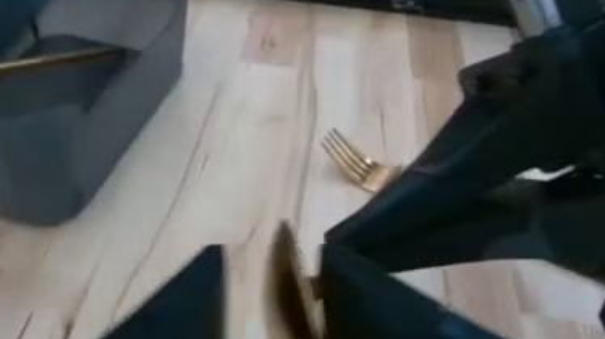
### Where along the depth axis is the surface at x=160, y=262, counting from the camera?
10.3in

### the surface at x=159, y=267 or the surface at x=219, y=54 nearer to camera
the surface at x=159, y=267

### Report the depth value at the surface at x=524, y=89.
6.0in

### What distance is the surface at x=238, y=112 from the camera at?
13.9in

